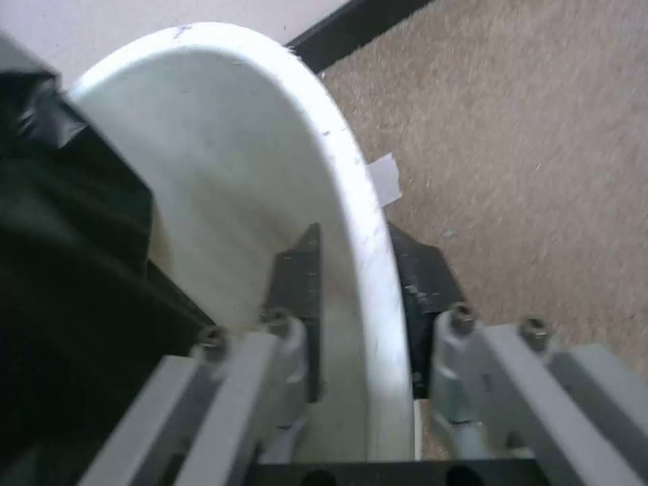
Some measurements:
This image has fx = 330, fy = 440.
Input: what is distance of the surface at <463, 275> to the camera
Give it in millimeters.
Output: 323
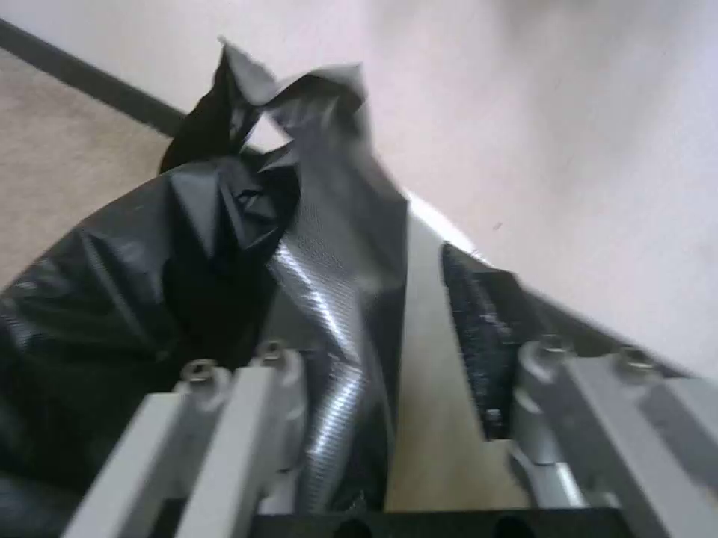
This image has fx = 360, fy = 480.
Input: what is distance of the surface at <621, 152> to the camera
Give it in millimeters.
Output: 384
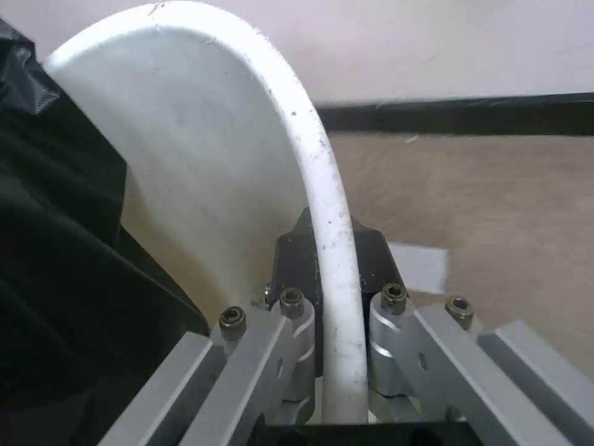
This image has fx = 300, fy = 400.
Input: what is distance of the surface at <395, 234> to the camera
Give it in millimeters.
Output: 463
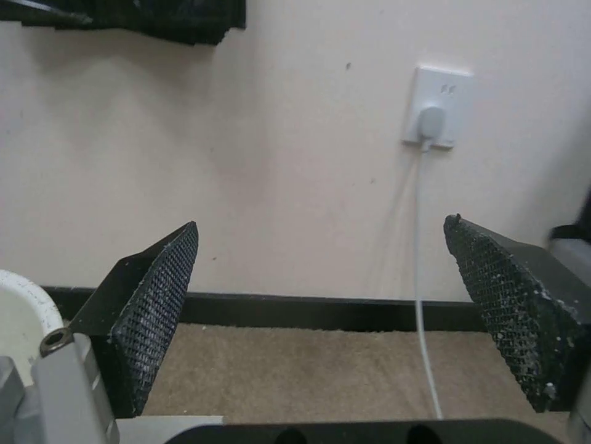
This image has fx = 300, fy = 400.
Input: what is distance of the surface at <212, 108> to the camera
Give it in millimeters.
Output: 447
